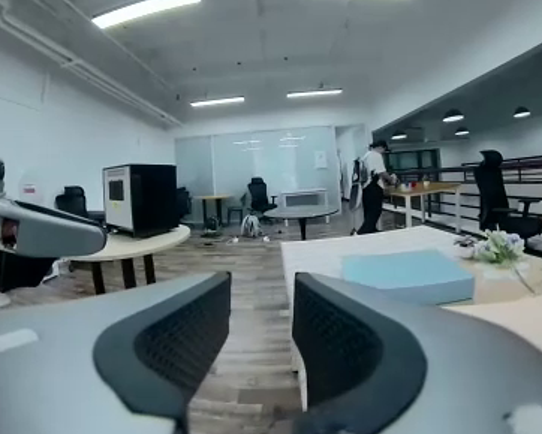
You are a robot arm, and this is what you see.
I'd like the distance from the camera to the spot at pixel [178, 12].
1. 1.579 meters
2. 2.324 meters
2.

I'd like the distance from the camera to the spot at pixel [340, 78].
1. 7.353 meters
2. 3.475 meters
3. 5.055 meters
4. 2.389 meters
3.

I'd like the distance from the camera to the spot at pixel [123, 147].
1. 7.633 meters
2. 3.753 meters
2.

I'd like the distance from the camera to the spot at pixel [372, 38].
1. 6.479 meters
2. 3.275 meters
2.

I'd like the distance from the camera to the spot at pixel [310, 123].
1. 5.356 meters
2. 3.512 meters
1.

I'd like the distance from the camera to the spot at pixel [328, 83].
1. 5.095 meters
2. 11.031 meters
1.

